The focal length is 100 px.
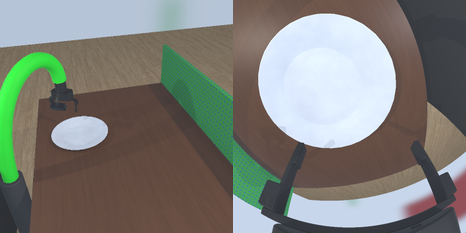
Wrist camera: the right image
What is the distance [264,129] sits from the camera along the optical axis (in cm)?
23.4

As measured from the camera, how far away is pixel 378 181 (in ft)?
7.493

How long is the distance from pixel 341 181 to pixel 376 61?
1.515 ft

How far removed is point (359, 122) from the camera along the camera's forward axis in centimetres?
20.8

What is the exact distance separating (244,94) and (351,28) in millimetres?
305

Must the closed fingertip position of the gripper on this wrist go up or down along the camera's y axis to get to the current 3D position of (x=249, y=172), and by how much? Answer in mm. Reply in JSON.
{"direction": "down", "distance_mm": 266}

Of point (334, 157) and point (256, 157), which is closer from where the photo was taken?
point (334, 157)

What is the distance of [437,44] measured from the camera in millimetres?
268

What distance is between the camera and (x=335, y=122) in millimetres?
215

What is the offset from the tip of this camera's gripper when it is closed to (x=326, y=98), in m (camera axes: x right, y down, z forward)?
(-0.054, -0.061, 0.100)

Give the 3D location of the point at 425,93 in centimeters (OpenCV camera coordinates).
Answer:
(16.9, -5.0, 18.4)

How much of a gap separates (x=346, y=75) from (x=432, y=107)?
153.0 centimetres

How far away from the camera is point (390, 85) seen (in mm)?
158

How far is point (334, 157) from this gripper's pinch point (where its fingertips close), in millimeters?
233

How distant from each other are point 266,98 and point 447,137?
276.1cm

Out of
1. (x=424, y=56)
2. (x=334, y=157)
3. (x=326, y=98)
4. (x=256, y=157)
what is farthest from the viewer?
(x=424, y=56)

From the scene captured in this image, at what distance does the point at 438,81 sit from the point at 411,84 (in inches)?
18.34

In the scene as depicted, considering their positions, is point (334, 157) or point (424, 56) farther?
point (424, 56)

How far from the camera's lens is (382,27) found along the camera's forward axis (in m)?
0.120

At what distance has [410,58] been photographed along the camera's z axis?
147mm

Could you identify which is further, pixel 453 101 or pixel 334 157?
pixel 453 101

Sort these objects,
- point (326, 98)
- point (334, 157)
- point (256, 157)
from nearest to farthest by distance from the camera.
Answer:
point (326, 98) < point (334, 157) < point (256, 157)

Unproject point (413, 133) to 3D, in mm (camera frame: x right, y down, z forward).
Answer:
(179, 48, 246)

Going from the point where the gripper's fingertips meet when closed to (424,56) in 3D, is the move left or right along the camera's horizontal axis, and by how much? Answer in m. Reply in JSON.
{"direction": "right", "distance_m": 0.435}

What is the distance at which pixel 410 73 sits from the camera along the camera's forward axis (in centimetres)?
16.2

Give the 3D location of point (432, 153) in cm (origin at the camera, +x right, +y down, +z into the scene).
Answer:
(194.4, 85.5, 176.3)

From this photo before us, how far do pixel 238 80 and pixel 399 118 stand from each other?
43.3 cm
